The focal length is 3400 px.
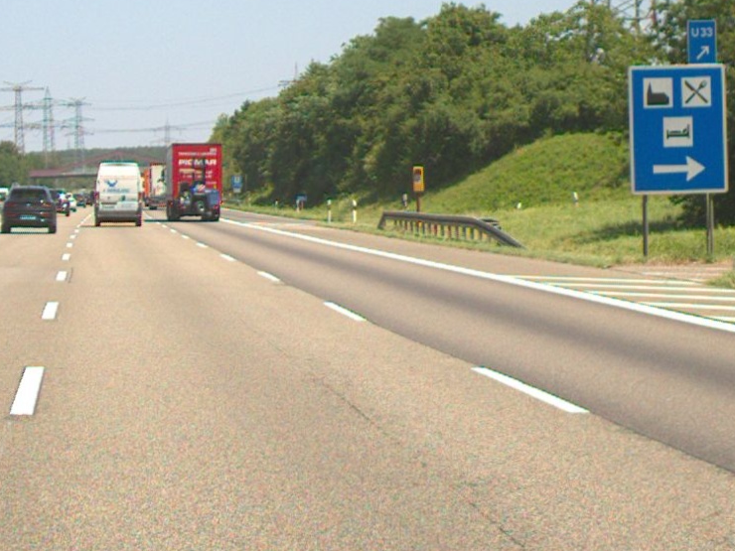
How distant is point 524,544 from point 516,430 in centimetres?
675

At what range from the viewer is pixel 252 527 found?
15.2 meters

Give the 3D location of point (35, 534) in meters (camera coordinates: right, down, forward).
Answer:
(-1.43, 1.11, 14.65)

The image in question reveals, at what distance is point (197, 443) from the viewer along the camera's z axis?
19.8m

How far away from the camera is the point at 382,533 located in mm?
14885

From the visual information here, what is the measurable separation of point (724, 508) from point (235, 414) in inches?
266

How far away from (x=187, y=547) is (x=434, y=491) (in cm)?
288

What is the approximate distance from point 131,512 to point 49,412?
7.18 meters

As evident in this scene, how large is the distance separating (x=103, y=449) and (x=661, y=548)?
5749 mm

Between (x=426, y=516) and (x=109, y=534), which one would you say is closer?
(x=109, y=534)

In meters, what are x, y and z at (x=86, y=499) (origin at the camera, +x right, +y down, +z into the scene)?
(-1.36, 1.08, 16.50)

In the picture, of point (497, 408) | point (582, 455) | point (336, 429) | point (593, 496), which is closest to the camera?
point (593, 496)

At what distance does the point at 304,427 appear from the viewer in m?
21.3

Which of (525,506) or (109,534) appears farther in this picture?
(525,506)

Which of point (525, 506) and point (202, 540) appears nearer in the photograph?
point (202, 540)

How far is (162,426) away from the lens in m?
21.4

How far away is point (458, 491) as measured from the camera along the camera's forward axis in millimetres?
16931

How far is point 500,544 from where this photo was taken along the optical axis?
576 inches

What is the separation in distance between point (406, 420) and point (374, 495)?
525cm

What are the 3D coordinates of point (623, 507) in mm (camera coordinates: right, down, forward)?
(1209, 1091, 16189)

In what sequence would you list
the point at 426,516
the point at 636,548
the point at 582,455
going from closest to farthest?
the point at 636,548
the point at 426,516
the point at 582,455

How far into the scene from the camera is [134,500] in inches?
645

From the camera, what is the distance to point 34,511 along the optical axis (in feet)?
51.7
